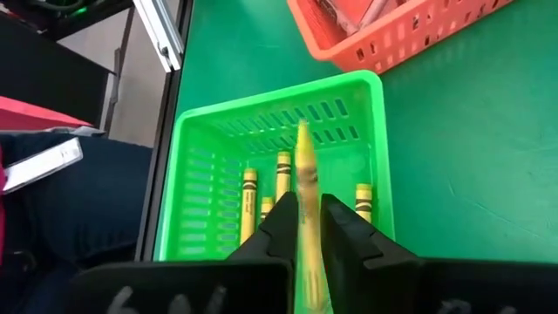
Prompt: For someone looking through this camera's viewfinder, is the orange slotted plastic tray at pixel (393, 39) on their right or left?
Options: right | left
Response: right

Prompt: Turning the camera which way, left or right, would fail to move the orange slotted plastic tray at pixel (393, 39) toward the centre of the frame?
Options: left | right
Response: left

